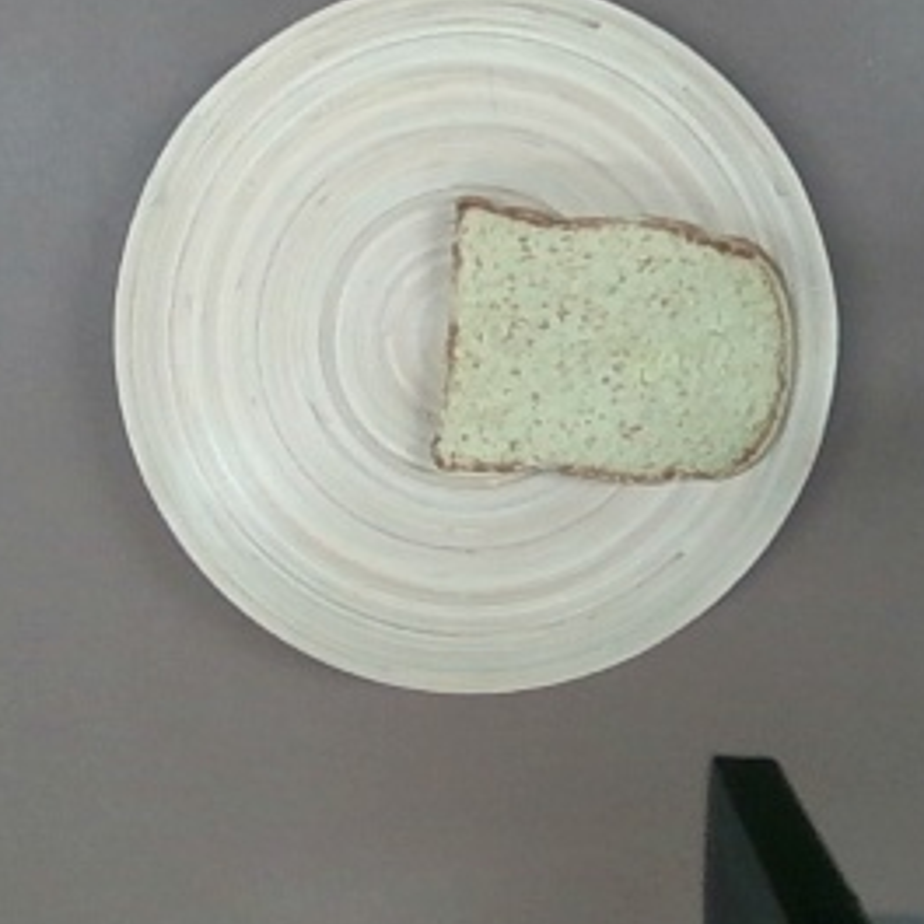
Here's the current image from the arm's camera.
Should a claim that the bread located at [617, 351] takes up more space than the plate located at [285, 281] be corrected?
yes
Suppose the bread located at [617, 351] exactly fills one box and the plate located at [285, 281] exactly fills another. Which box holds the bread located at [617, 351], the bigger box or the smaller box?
the smaller box
